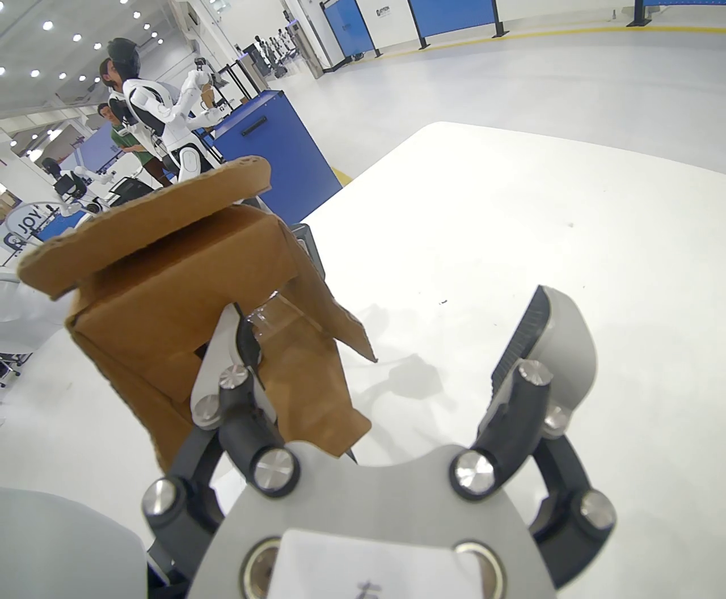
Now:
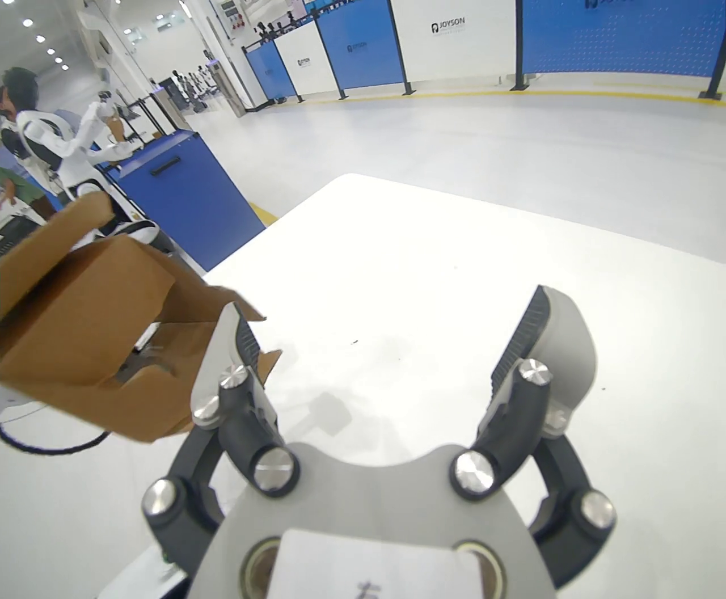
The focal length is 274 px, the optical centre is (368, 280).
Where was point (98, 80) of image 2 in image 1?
[189, 51]
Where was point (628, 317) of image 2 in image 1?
out of view
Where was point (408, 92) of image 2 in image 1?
[500, 33]
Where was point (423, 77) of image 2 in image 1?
[518, 16]
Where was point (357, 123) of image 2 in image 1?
[441, 73]
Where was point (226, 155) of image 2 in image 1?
[304, 119]
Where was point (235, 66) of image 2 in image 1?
[313, 24]
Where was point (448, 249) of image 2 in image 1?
[565, 203]
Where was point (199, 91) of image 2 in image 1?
[280, 56]
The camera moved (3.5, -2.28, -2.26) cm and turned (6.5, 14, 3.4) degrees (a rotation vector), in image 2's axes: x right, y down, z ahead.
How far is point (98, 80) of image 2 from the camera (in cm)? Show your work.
Match in image 1: (189, 51)
Lens distortion: too large to triangulate
Depth by eye ≈ 407.8 cm
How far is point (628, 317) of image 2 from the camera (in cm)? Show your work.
Match in image 1: out of view, so can't triangulate
Depth by eye ≈ 32.6 cm
